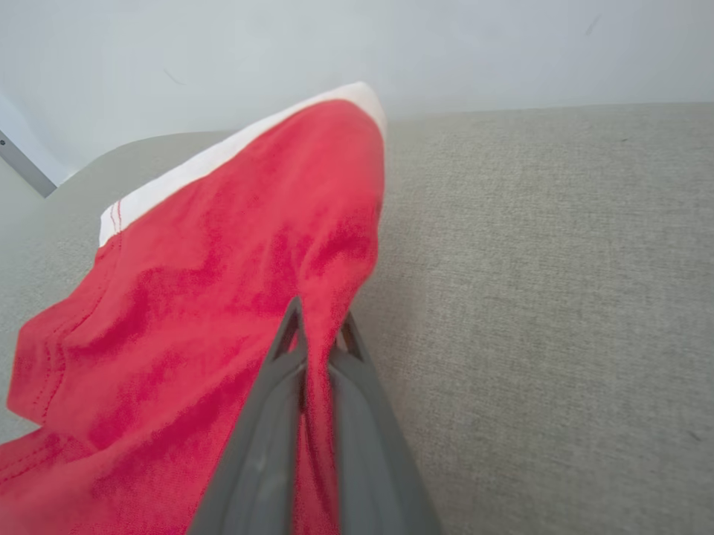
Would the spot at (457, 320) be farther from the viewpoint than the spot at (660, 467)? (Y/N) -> Y
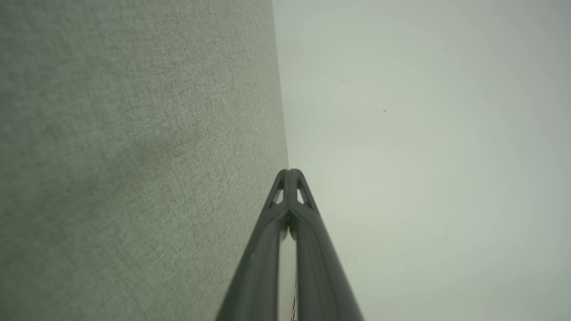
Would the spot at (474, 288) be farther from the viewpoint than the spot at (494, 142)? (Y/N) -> Y
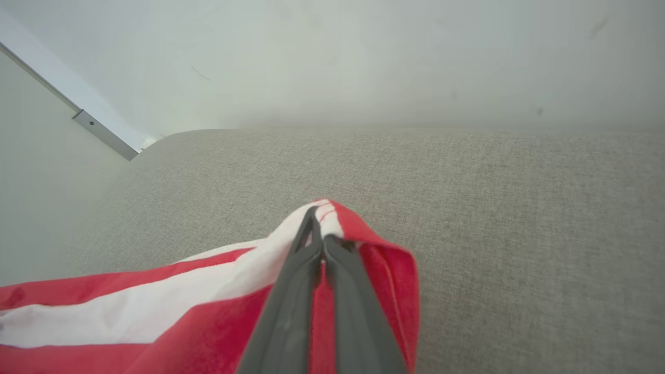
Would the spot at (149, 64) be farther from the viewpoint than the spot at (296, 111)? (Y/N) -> Y
